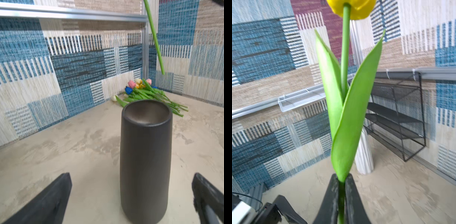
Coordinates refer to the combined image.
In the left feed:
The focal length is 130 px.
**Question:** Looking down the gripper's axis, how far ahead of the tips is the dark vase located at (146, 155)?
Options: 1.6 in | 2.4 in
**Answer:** 2.4 in

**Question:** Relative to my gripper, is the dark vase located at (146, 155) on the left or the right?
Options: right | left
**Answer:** right

